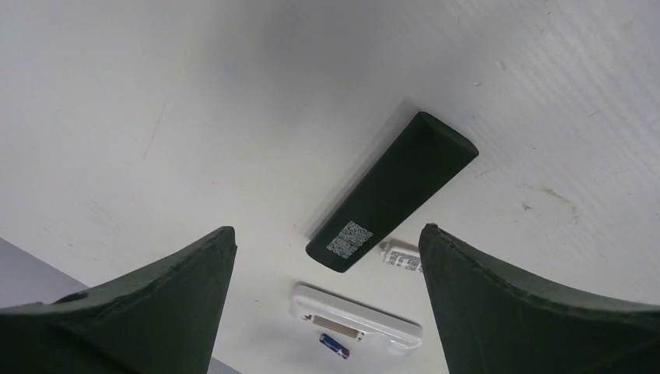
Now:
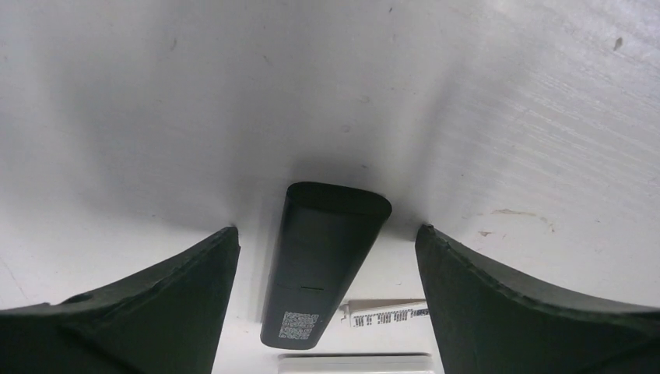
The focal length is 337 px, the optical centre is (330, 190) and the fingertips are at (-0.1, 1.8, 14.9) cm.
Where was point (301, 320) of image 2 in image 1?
[356, 234]
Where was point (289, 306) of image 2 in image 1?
[355, 216]
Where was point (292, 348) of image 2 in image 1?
[327, 266]
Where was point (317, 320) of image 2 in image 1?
[367, 239]
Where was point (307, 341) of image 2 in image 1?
[344, 262]
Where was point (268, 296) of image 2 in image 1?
[338, 206]
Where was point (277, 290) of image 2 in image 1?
[352, 200]
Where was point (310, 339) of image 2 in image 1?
[348, 260]
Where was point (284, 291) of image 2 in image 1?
[359, 201]
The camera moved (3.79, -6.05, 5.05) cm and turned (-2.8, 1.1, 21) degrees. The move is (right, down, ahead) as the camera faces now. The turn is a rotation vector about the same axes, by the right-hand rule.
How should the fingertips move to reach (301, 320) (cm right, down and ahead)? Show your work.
Match in image 1: (356, 234)
Lens distortion: small
With the camera's turn undone = (356, 234) rotated by (2.8, -1.1, -21) degrees = (361, 207)
Shift in y = 207 - 320 = -113 px
Pixels from centre = 207 - 190 = 17 px
Depth = (focal length * move down - pixels from centre * move ahead) / shift = (337 * (-6.05) - 17 * 5.05) / (-113) = (-2038.85 - 85.85) / (-113) = -2124.7 / (-113) = 18.8 cm
Right of the camera = (x - centre x) * depth / focal length = (301 - 330) * 18.8 / 337 = -1.6 cm
Down from the camera = (y - centre y) * depth / focal length = (320 - 190) * 18.8 / 337 = 7.3 cm
From the fingertips = (right, down, depth) - fingertips = (-1.6, 7.3, 18.8) - (-0.1, 1.8, 14.9) = (-1.5, 5.5, 3.9) cm
If I closed now, would that point be between the fingertips? no
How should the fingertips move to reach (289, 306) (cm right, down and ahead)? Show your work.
Match in image 1: (355, 216)
Lens distortion: small
With the camera's turn undone = (355, 216) rotated by (2.8, -1.1, -21) degrees = (353, 190)
Shift in y = 190 - 306 = -116 px
Pixels from centre = 190 - 190 = 0 px
Depth = (focal length * move down - pixels from centre * move ahead) / shift = (337 * (-6.05) - 0 * 5.05) / (-116) = (-2038.85 - 0) / (-116) = -2038.85 / (-116) = 17.6 cm
Right of the camera = (x - centre x) * depth / focal length = (289 - 330) * 17.6 / 337 = -2.1 cm
Down from the camera = (y - centre y) * depth / focal length = (306 - 190) * 17.6 / 337 = 6.1 cm
From the fingertips = (right, down, depth) - fingertips = (-2.1, 6.1, 17.6) - (-0.1, 1.8, 14.9) = (-2.0, 4.3, 2.7) cm
If I closed now, would that point be between the fingertips? no
